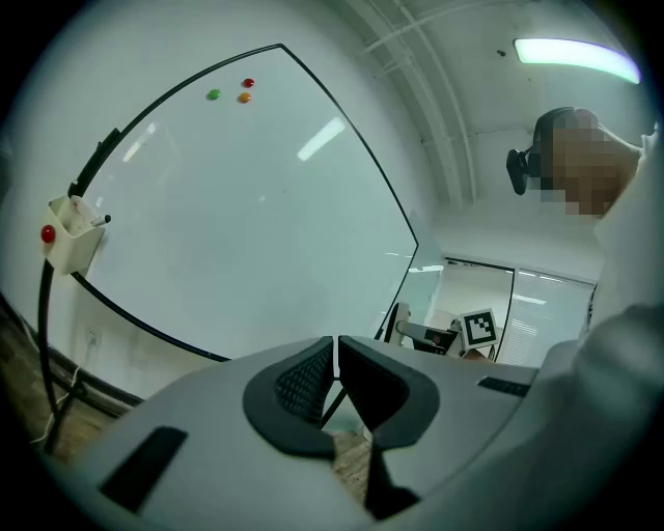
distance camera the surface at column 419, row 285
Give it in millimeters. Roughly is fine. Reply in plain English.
The z-distance from the camera to the surface at column 419, row 285 is 1373mm.
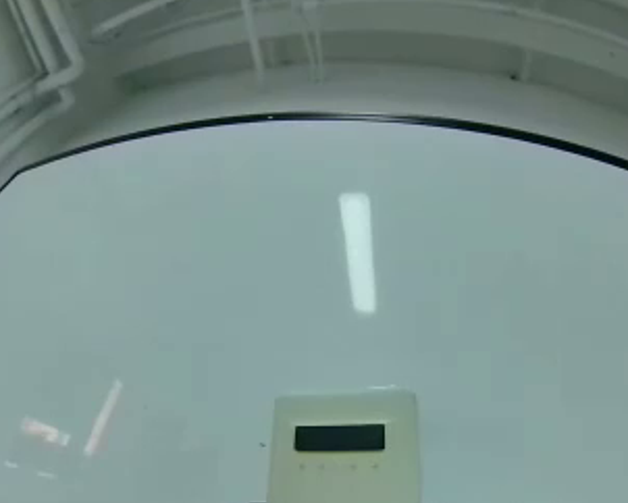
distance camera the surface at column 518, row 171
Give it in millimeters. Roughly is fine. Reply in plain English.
The z-distance from the camera to the surface at column 518, row 171 is 235mm.
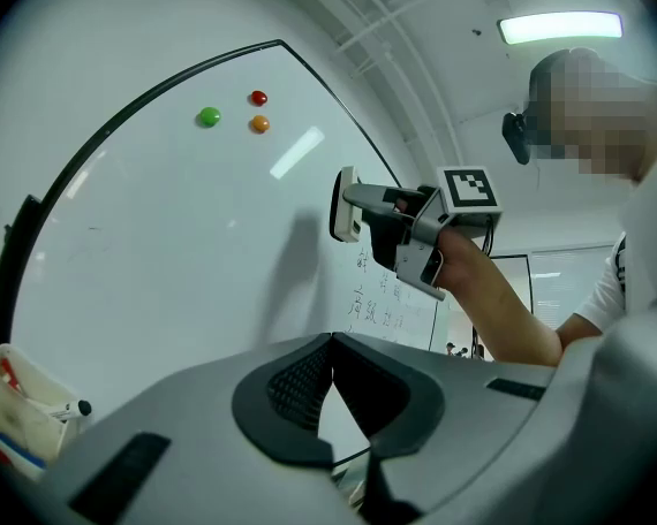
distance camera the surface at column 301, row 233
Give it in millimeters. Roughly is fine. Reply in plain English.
The z-distance from the camera to the surface at column 301, row 233 is 279mm.
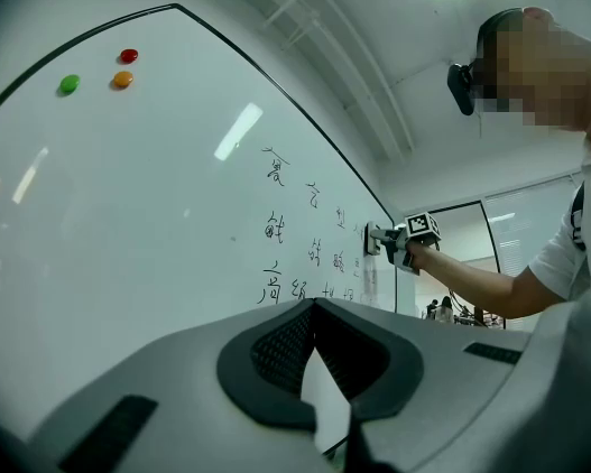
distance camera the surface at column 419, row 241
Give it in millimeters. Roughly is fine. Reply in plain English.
The z-distance from the camera to the surface at column 419, row 241 is 408mm.
